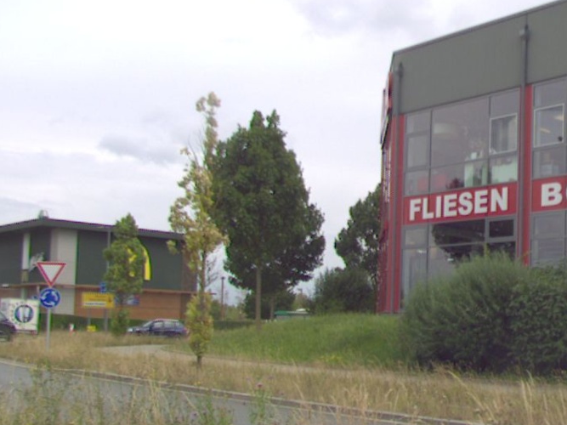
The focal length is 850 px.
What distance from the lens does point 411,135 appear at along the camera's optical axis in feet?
113

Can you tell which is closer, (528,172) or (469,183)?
(528,172)

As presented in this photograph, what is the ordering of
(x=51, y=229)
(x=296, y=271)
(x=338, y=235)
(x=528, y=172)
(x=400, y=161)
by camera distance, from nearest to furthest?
1. (x=528, y=172)
2. (x=400, y=161)
3. (x=296, y=271)
4. (x=338, y=235)
5. (x=51, y=229)

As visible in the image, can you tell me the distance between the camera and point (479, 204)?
31.0 meters

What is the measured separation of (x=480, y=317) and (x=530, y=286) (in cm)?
138

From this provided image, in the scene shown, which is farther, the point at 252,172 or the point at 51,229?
the point at 51,229

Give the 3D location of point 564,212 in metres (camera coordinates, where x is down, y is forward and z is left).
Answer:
(-0.06, 27.76, -9.45)

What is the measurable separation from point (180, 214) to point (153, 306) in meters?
62.8

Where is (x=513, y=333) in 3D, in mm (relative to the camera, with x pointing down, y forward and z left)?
(2782, 19500, -5448)

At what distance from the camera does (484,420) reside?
11.4 meters

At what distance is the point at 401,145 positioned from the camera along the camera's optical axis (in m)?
34.9

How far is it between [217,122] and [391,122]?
16.7 metres

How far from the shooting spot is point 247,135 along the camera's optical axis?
31289 mm

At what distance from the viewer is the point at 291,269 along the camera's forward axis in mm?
47353

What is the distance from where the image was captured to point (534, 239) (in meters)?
28.6

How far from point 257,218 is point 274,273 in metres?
13.7

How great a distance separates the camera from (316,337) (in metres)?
27.5

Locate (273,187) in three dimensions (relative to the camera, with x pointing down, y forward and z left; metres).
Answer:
(-0.83, 30.55, 0.27)

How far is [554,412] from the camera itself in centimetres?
1111

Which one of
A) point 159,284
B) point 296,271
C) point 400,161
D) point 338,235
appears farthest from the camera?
point 159,284

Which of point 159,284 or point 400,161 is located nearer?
point 400,161

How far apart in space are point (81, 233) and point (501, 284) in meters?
61.7

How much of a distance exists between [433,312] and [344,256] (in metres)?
30.2
